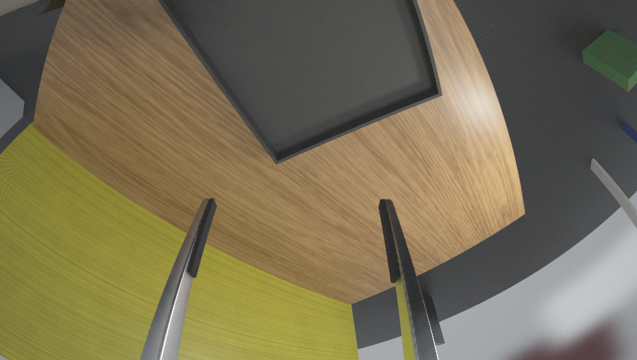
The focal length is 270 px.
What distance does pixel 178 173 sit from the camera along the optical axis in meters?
0.46

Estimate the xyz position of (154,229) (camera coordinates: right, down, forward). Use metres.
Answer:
(-0.368, 0.112, 0.515)

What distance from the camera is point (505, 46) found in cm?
90.9

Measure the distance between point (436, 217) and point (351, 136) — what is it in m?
0.34

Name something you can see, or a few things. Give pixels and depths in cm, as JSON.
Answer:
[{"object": "tray", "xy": [311, 64], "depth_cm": 35.0}]

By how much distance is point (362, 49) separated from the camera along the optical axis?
339mm

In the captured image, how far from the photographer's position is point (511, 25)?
839 millimetres

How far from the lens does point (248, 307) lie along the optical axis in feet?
1.98

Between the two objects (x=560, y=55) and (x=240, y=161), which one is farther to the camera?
(x=560, y=55)

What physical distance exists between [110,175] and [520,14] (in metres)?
1.58

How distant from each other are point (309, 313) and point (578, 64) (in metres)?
1.90

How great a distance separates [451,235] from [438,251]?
0.08 m

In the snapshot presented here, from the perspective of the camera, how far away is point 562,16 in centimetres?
75.5

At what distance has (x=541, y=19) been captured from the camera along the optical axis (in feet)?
2.60

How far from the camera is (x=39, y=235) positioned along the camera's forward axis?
28.3 centimetres

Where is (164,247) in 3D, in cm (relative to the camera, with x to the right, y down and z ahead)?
(-34.2, 15.0, 51.5)

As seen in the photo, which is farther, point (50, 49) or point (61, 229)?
point (61, 229)
